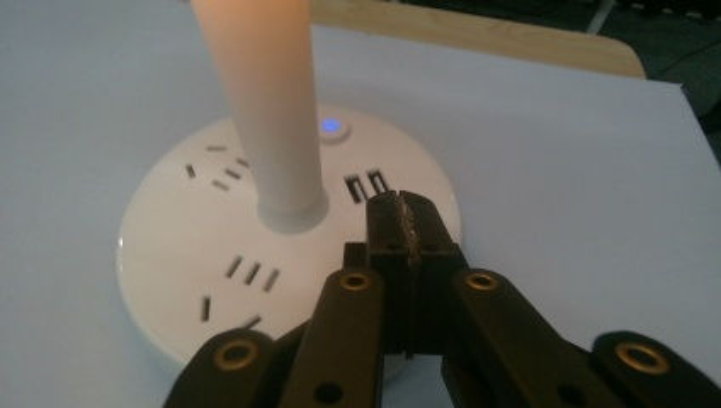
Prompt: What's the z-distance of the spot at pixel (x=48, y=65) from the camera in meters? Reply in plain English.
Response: 0.222 m or so.

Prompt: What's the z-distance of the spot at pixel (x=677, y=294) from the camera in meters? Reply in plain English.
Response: 0.143 m or so.

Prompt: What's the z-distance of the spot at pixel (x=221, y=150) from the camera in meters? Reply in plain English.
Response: 0.142 m or so.

